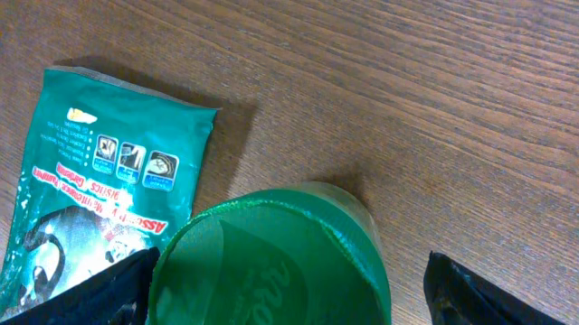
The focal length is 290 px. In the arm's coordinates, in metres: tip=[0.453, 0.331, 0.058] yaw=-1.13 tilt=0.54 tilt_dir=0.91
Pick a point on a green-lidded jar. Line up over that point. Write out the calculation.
Green-lidded jar: at (270, 261)
Spot straight below the gripper: (286, 269)
Error right in the image ≈ 0.002 m
Error up in the image ≈ 0.009 m
Image right, in the arm's axes = (cos(yaw), sin(yaw)) = (cos(-1.13), sin(-1.13)) = (0.427, -0.904)
Image up, in the arm's axes = (-sin(yaw), cos(yaw)) = (0.904, 0.427)
Move = error right · image right + error up · image up = 0.002 · (0.427, -0.904) + 0.009 · (0.904, 0.427) = (0.009, 0.002) m
Goal = tip + move = (0.453, 0.331) + (0.009, 0.002) = (0.462, 0.333) m
Distance to move = √(0.009² + 0.002²) = 0.009 m
Lined up before the move (within 0.02 m)? 0.009 < 0.02, so yes
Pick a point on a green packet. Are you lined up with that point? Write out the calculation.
Green packet: at (118, 138)
Spot straight below the gripper: (286, 269)
Error right in the image ≈ -0.106 m
Error up in the image ≈ 0.050 m
Image right, in the arm's axes = (cos(yaw), sin(yaw)) = (cos(-1.13), sin(-1.13)) = (0.427, -0.904)
Image up, in the arm's axes = (-sin(yaw), cos(yaw)) = (0.904, 0.427)
Move = error right · image right + error up · image up = -0.106 · (0.427, -0.904) + 0.050 · (0.904, 0.427) = (0.000, 0.117) m
Goal = tip + move = (0.453, 0.331) + (0.000, 0.117) = (0.453, 0.448) m
Distance to move = √(0.000² + 0.117²) = 0.117 m
Lined up (within 0.02 m)? 0.117 ≥ 0.02, so no
